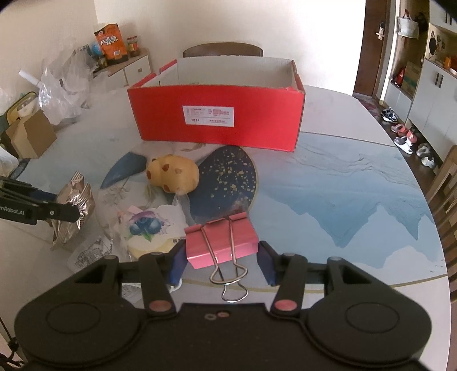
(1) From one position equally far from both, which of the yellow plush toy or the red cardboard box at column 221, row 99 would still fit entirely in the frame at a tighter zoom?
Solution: the yellow plush toy
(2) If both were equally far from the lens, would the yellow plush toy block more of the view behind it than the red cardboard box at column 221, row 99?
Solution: no
